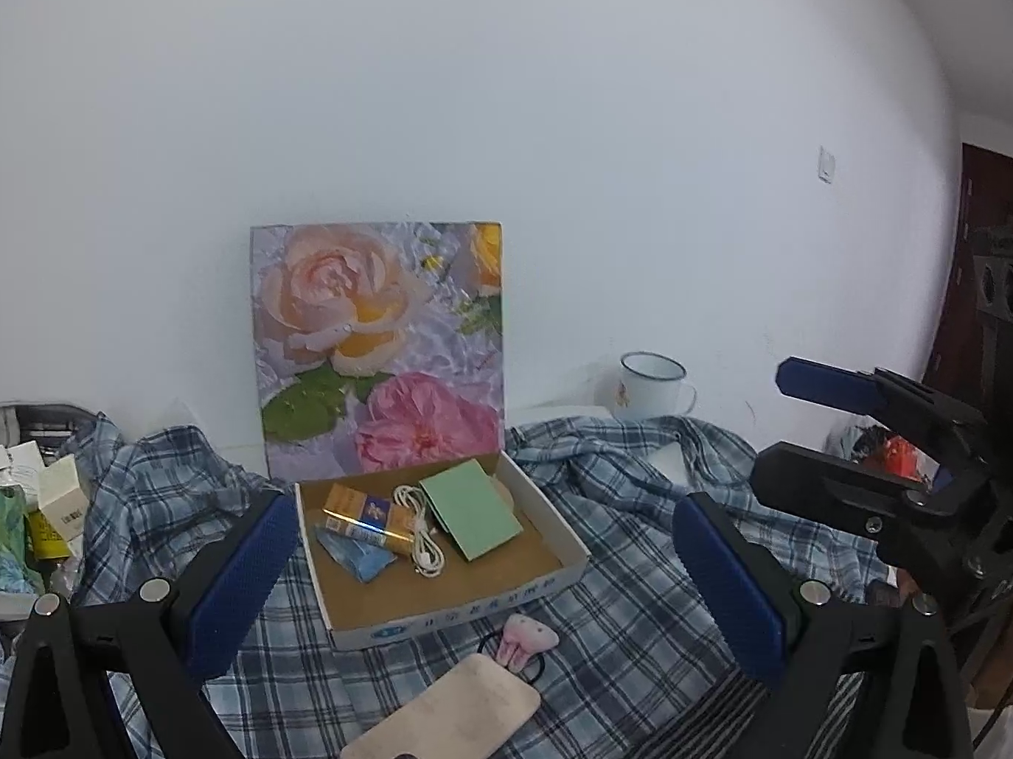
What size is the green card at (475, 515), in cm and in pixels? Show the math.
Actual size ≈ 9.5 cm
Edges: (444, 470), (496, 547)
Size in pixels = √((496 - 444)² + (547 - 470)²) = 93 px
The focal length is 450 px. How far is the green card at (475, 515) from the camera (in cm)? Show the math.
Distance = focal length × actual size / size in pixels = 450 × 9.5 / 93 = 46.0 cm
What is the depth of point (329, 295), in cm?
48.4
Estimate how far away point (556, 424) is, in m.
0.613
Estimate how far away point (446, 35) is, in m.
0.466
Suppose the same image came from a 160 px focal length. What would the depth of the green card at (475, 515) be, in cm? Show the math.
Distance = focal length × actual size / size in pixels = 160 × 9.5 / 93 = 16.3 cm
